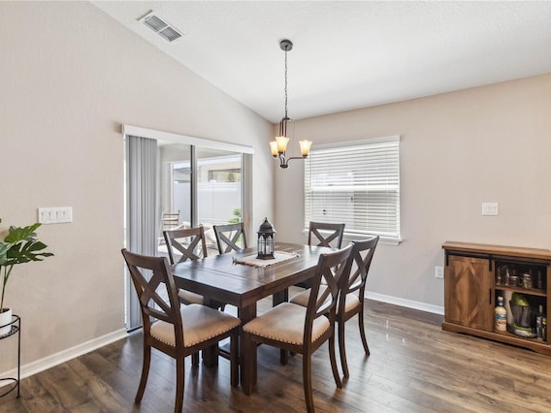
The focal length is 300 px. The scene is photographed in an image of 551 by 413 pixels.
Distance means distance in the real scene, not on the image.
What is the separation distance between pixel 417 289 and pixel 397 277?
25cm

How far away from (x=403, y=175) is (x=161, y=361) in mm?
3193

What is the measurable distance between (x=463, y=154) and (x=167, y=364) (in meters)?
3.52

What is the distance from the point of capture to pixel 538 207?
2.84 m

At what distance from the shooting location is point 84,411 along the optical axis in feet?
6.23

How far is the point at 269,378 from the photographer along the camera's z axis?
2.22 m

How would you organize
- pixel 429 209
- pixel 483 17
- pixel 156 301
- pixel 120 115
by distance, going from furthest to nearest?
pixel 429 209 → pixel 120 115 → pixel 483 17 → pixel 156 301

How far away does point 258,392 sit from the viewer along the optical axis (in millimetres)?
2059

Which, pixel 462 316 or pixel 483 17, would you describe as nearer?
pixel 483 17

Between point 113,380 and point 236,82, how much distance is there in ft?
10.6

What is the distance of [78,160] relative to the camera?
101 inches

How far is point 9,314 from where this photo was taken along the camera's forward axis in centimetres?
200

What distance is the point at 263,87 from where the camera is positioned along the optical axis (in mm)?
3696

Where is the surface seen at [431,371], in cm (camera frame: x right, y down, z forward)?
(120, 127, 229)

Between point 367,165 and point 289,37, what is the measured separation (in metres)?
1.88

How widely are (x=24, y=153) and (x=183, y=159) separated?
1.59 meters

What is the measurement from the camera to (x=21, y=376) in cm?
227

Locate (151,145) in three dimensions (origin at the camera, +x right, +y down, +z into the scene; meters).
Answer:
(-1.29, -0.63, 3.11)

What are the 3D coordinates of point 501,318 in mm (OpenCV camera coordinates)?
(2082, 1034, 2749)

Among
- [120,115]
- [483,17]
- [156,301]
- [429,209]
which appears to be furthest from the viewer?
[429,209]

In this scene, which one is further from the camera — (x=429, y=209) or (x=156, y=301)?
(x=429, y=209)

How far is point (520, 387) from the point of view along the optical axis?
6.90 feet

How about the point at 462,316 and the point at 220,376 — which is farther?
the point at 462,316
